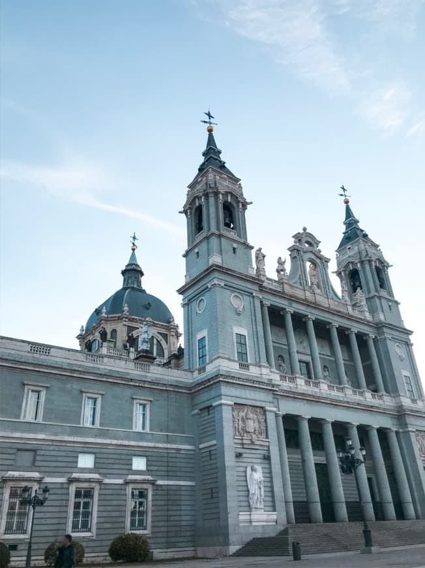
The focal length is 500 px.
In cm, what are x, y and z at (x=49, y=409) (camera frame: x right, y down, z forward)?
(-937, 719, 2883)

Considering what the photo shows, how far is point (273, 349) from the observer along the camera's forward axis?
42031 mm

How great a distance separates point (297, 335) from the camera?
44531 mm

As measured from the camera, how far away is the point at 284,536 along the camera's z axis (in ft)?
91.6

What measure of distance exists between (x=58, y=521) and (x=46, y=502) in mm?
1236

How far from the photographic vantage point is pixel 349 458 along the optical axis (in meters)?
27.7

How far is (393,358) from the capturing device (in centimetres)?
4697

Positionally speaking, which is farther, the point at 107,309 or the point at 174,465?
the point at 107,309

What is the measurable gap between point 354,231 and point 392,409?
20.8 meters

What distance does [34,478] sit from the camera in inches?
1051

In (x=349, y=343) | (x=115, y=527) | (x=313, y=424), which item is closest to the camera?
(x=115, y=527)

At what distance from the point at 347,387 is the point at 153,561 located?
844 inches

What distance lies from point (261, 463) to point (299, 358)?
12355 mm

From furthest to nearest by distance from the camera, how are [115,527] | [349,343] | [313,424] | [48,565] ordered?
[349,343]
[313,424]
[115,527]
[48,565]

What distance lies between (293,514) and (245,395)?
8.21 m

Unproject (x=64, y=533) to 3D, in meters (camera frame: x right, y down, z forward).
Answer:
(-7.87, 13.26, 26.67)

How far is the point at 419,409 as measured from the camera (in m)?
45.2

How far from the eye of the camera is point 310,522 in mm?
33938

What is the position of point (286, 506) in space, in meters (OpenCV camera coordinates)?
(4.86, 14.59, 32.88)

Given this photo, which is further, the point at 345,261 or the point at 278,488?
the point at 345,261

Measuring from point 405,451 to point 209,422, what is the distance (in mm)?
20273

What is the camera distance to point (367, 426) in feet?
136

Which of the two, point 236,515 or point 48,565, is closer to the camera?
point 48,565
